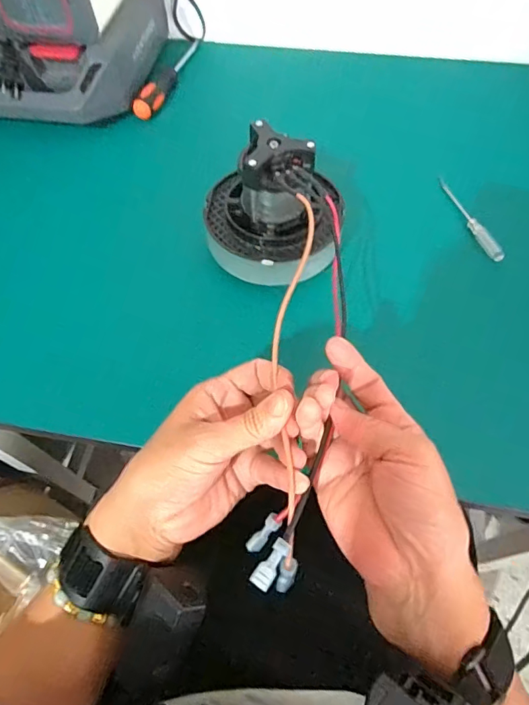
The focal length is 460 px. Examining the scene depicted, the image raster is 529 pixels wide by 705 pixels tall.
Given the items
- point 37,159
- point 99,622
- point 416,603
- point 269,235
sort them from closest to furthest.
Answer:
point 416,603 < point 99,622 < point 269,235 < point 37,159

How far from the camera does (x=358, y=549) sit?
0.229 meters

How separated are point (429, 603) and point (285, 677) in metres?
0.126

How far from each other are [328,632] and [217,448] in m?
0.155

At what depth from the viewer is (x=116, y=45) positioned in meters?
0.510

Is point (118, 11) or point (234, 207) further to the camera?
point (118, 11)

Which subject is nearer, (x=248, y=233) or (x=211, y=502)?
(x=211, y=502)

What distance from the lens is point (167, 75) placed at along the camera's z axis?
1.957ft

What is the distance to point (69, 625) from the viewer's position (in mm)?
264

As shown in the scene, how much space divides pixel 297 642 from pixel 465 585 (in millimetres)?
131

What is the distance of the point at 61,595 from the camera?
10.21 inches

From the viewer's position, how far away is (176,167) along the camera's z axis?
63.8cm

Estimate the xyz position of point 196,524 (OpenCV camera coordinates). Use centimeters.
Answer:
(-3.9, 9.9, 26.2)

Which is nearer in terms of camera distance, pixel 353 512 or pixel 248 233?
pixel 353 512

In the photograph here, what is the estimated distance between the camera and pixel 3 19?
492 millimetres

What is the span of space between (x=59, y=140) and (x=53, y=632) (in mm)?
554

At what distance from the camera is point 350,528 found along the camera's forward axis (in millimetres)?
234

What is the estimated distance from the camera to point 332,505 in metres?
0.246

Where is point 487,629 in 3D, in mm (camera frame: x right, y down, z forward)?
(110, 137, 225)

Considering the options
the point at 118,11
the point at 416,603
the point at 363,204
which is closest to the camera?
the point at 416,603

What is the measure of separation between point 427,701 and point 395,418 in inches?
5.29

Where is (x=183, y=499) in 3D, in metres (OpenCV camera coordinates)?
(-0.044, 0.080, 0.249)

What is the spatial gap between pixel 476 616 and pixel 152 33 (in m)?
0.697
